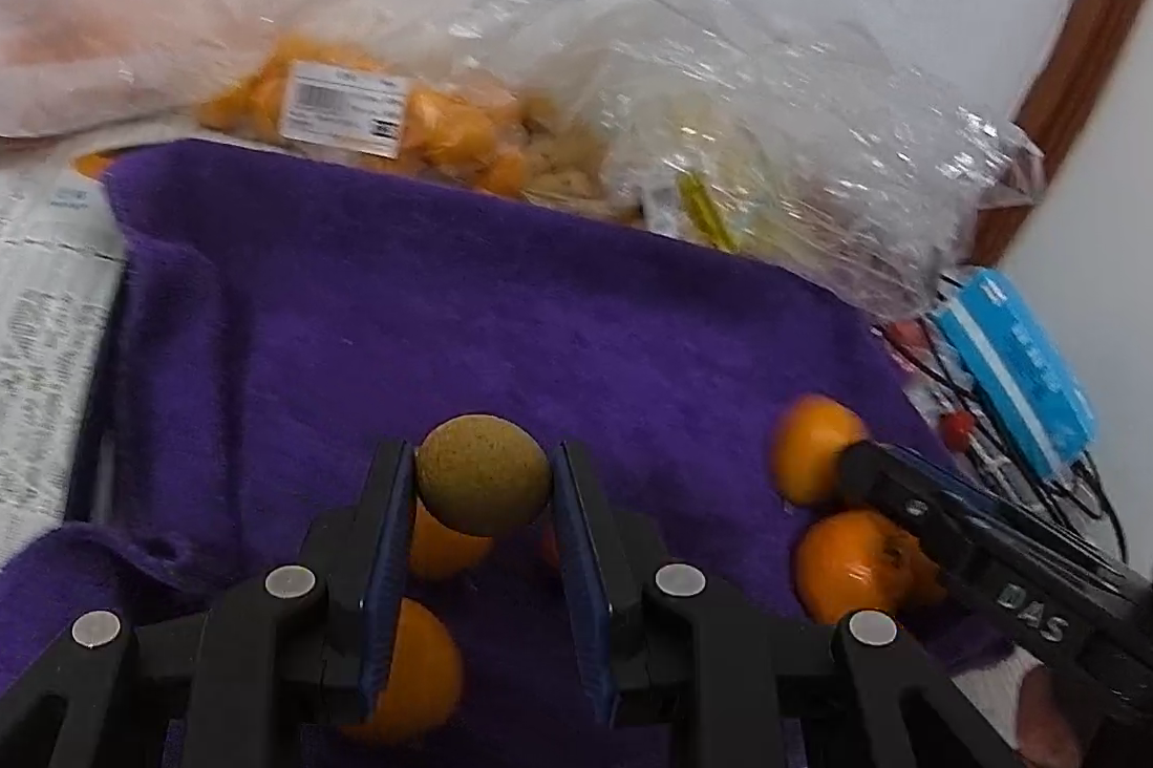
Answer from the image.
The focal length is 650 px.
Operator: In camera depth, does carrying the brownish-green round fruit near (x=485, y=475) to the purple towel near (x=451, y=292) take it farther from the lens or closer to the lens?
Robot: farther
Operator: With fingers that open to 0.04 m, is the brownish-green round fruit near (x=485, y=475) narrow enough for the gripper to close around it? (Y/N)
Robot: Y
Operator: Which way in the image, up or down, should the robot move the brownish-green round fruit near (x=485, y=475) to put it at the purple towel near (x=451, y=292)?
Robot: up
